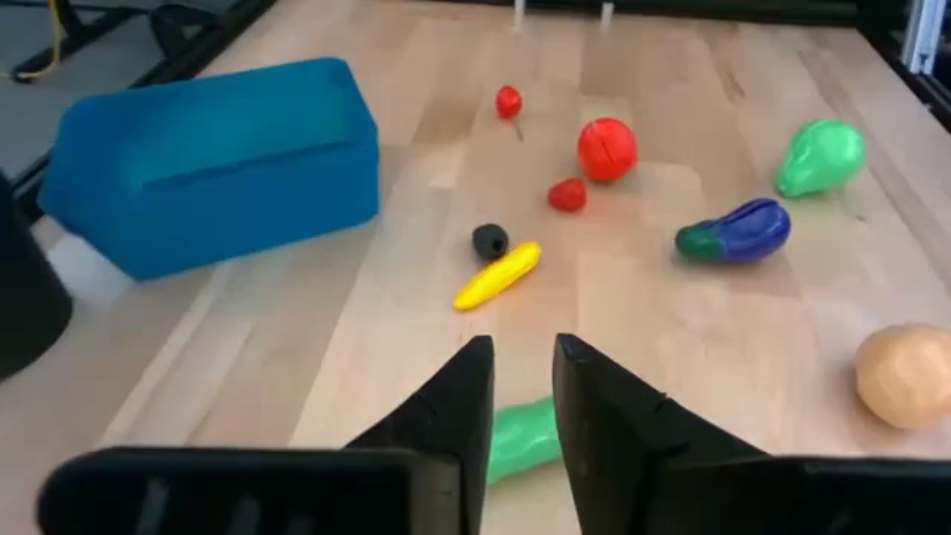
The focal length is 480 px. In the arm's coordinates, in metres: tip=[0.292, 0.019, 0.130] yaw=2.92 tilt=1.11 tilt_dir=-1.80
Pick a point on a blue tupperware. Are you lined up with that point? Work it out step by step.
Blue tupperware: pixel (176, 185)
Where the gripper would land if it went straight down: (499, 531)
Offset right in the image ≈ -0.182 m
Offset up in the image ≈ 0.161 m
Image right, in the arm's axes = (cos(yaw), sin(yaw)) = (cos(2.92), sin(2.92)) = (-0.976, 0.220)
Image up, in the arm's axes = (-sin(yaw), cos(yaw)) = (-0.220, -0.976)
Move = offset right * image right + offset up * image up = -0.182 * (-0.976, 0.220) + 0.161 * (-0.220, -0.976) = (0.142, -0.197) m
Goal = tip + move = (0.292, 0.019) + (0.142, -0.197) = (0.434, -0.178) m
Distance to move = sqrt(0.142^2 + (-0.197)^2) = 0.243 m
Lined up (within 0.02 m)? 0.243 >= 0.02, so no
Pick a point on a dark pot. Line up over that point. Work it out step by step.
Dark pot: pixel (34, 297)
Where the gripper would land if it went straight down: (499, 531)
Offset right in the image ≈ -0.247 m
Offset up in the image ≈ 0.103 m
Image right, in the arm's axes = (cos(yaw), sin(yaw)) = (cos(2.92), sin(2.92)) = (-0.976, 0.220)
Image up, in the arm's axes = (-sin(yaw), cos(yaw)) = (-0.220, -0.976)
Move = offset right * image right + offset up * image up = -0.247 * (-0.976, 0.220) + 0.103 * (-0.220, -0.976) = (0.218, -0.155) m
Goal = tip + move = (0.292, 0.019) + (0.218, -0.155) = (0.510, -0.136) m
Distance to move = sqrt(0.218^2 + (-0.155)^2) = 0.267 m
Lined up before moving (within 0.02 m)? 0.267 >= 0.02, so no
